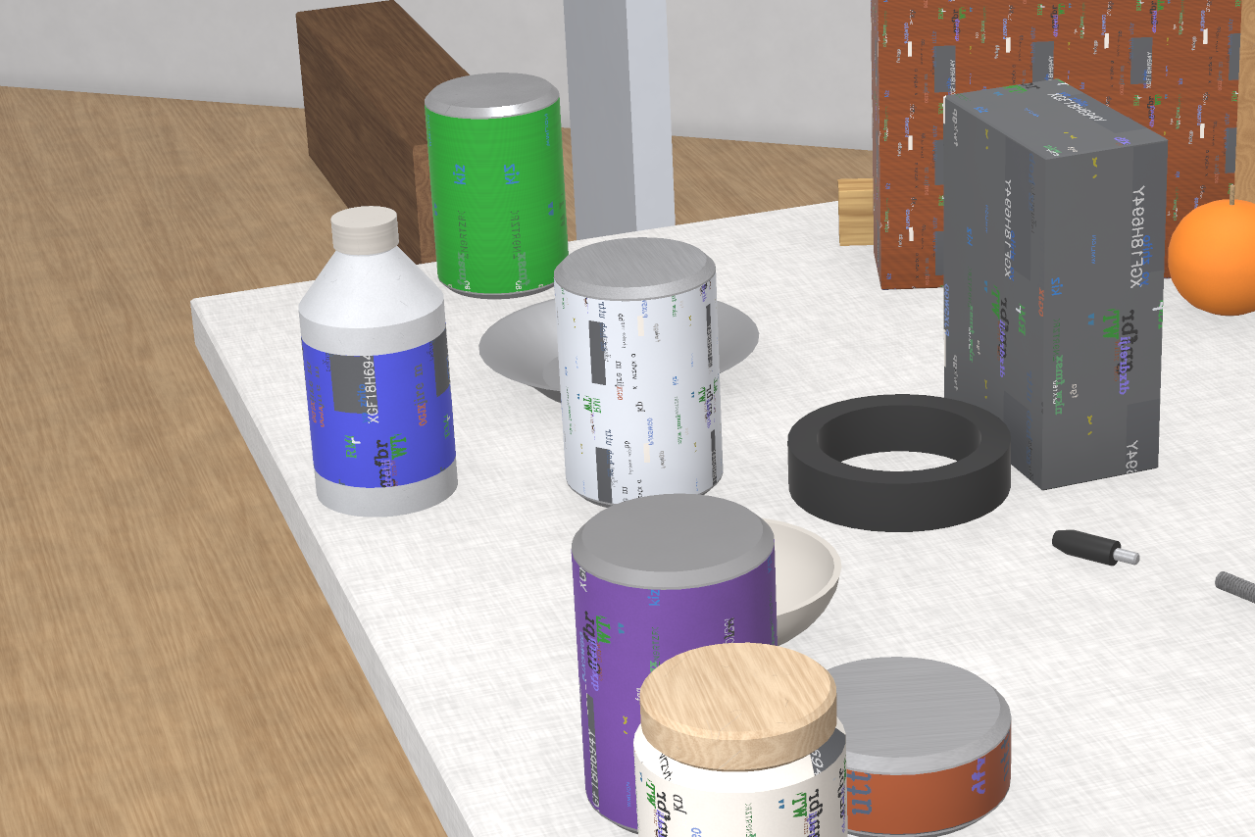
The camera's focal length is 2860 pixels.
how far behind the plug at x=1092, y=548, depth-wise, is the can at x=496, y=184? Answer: 0.31 m
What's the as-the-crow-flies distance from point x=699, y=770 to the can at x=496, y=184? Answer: 0.67 m
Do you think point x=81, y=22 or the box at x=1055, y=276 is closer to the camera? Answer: the box at x=1055, y=276
